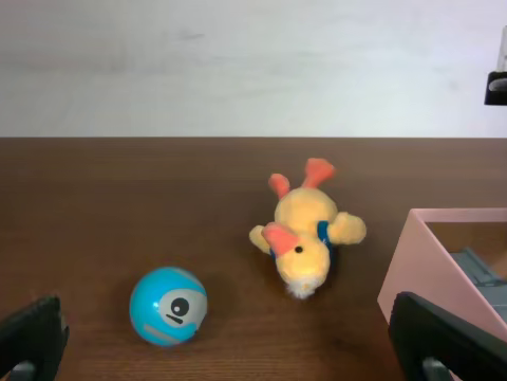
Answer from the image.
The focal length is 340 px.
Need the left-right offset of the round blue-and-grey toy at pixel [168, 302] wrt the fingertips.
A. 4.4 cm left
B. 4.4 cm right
A
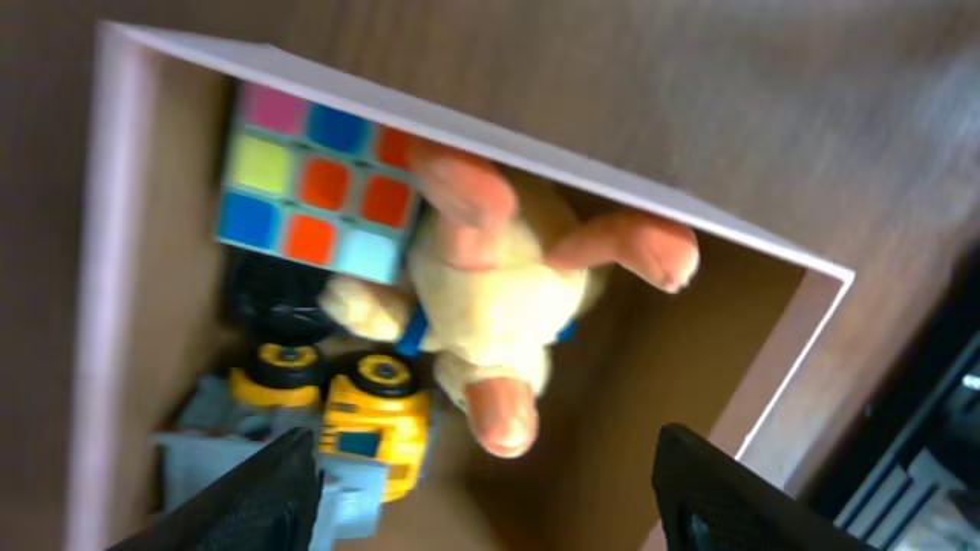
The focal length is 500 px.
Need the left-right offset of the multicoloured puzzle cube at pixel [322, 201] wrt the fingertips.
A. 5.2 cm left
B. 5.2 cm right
A
